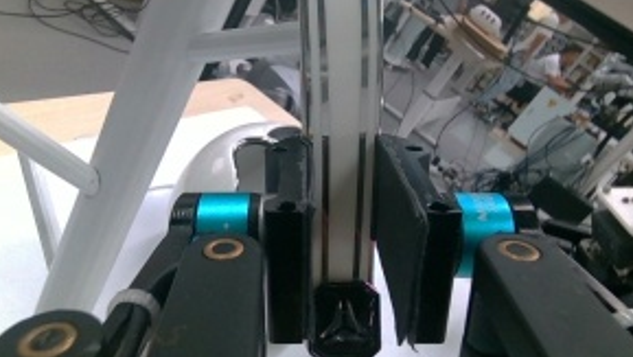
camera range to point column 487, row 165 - 3437 mm.
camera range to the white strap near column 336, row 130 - 104 mm.
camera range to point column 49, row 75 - 1562 mm.
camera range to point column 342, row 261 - 107 mm.
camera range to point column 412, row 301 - 87 mm.
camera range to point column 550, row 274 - 69 mm.
